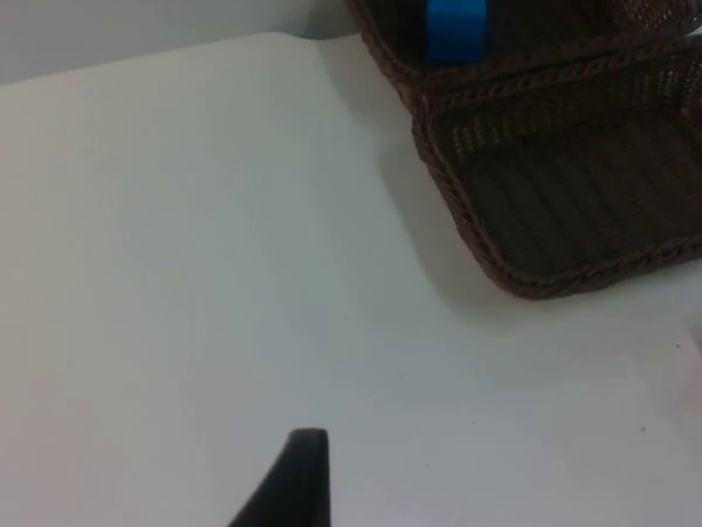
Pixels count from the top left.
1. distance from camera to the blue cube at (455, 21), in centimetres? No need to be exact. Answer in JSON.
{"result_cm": 61}
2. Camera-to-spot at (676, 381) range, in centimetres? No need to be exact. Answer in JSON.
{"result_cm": 49}
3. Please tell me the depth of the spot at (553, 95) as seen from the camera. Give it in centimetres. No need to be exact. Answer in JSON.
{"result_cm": 58}
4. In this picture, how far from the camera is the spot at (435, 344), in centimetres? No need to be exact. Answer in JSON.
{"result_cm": 51}
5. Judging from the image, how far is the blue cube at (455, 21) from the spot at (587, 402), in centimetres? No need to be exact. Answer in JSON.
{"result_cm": 33}
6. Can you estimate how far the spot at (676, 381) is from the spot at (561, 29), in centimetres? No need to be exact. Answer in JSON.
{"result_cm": 35}
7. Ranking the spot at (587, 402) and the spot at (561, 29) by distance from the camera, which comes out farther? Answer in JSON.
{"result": "spot at (561, 29)"}
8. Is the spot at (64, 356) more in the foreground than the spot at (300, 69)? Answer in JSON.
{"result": true}
